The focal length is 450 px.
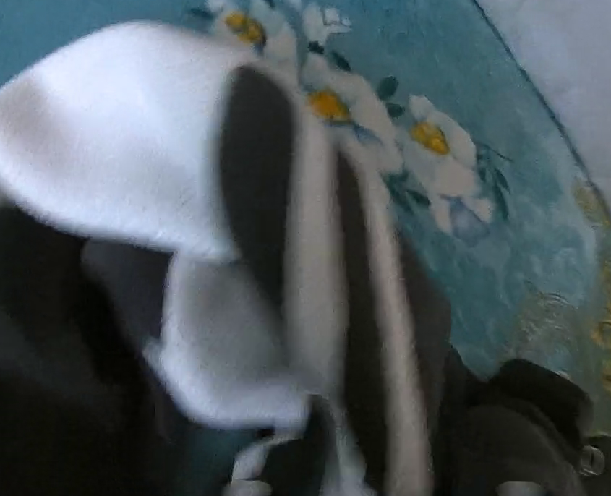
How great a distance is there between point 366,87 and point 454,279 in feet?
0.434

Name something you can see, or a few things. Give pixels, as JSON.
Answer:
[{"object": "fleece garment", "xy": [118, 143]}]

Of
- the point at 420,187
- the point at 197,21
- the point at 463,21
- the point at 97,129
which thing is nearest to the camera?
the point at 97,129

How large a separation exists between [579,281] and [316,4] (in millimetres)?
324

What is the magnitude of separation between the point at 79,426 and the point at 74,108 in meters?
0.110

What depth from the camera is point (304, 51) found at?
0.797ft

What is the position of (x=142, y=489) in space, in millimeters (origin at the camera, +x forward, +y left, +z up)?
(150, 68, -93)

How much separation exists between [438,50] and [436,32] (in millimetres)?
19

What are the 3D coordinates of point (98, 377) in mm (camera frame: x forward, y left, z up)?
(149, 79, -46)

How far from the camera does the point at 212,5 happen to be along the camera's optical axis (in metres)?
0.217

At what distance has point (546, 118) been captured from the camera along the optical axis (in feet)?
1.202

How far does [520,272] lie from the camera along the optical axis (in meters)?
0.305

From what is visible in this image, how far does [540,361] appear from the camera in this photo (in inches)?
11.88

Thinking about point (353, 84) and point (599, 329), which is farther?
point (599, 329)

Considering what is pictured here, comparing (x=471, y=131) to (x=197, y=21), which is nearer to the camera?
(x=197, y=21)

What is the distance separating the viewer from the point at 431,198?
0.270 metres

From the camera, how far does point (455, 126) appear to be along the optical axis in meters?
0.297

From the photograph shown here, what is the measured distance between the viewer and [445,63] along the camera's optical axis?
0.306m
